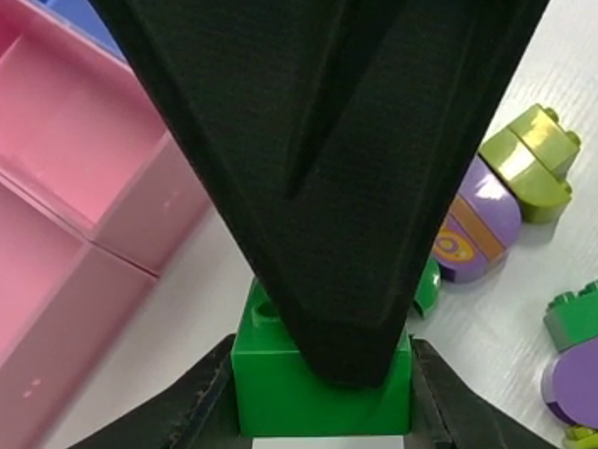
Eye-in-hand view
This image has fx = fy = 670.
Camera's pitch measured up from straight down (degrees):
20 deg
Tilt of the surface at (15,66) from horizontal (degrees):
4 deg
